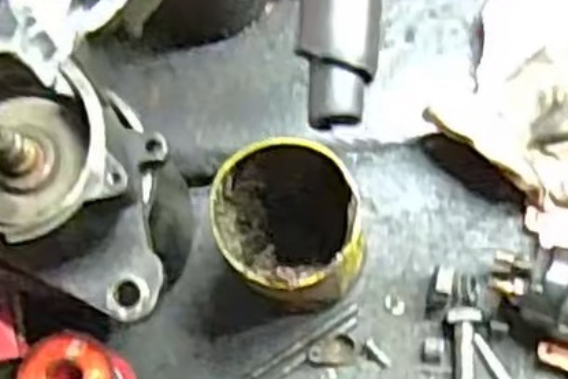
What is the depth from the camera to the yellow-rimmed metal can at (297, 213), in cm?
50.7
